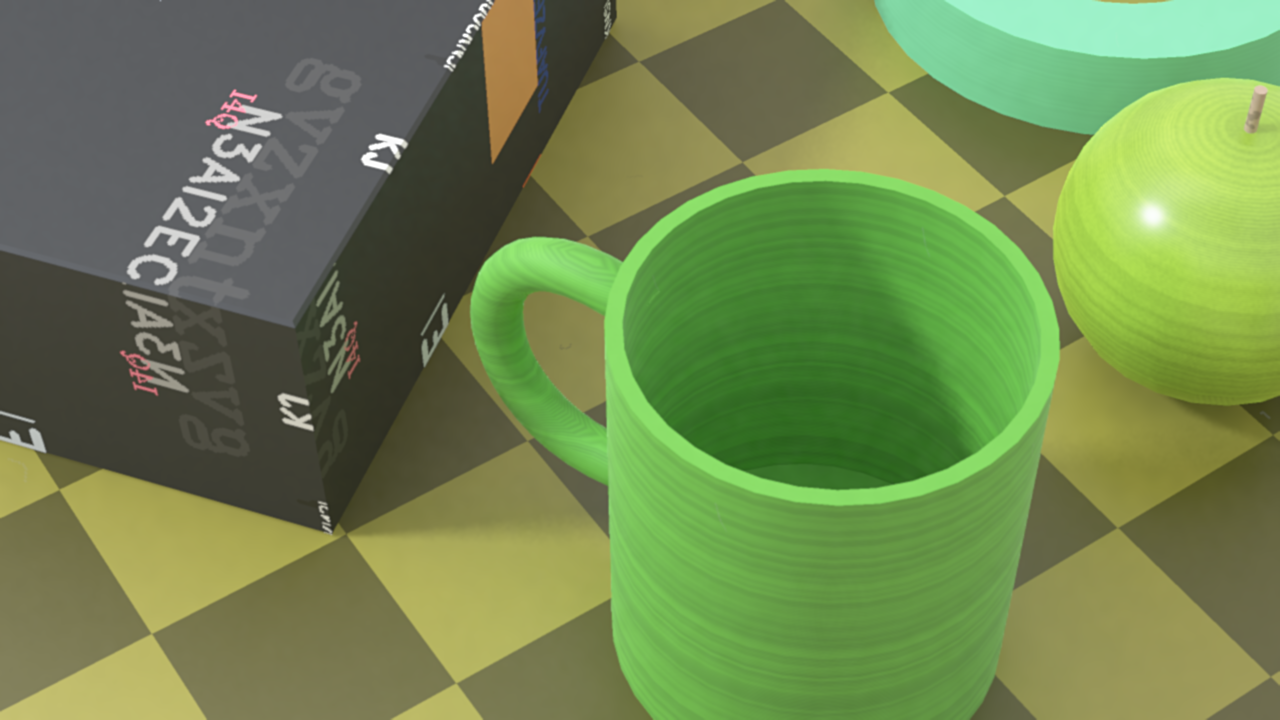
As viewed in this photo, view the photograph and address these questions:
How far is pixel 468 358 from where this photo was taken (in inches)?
18.97

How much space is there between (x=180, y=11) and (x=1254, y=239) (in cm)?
21.9

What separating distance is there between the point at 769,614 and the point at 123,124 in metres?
0.164

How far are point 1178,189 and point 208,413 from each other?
19.2cm

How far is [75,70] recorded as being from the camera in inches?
17.69

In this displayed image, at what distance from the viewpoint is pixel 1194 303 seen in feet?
1.417

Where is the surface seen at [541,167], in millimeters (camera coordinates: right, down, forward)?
(-23, -45, 521)

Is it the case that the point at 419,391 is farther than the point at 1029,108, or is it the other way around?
the point at 1029,108

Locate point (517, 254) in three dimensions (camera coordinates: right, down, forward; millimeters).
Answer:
(-22, -19, 405)

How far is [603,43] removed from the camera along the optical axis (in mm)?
550

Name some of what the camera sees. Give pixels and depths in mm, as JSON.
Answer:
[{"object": "mug", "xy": [807, 391], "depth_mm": 440}]

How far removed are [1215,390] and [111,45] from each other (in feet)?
0.762

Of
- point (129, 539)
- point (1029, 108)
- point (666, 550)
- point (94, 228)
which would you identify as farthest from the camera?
point (1029, 108)

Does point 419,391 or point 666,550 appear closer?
point 666,550

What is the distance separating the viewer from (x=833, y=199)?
400 millimetres

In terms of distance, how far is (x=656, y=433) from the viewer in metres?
0.359

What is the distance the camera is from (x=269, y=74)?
448 mm

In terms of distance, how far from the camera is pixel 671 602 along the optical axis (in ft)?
1.271
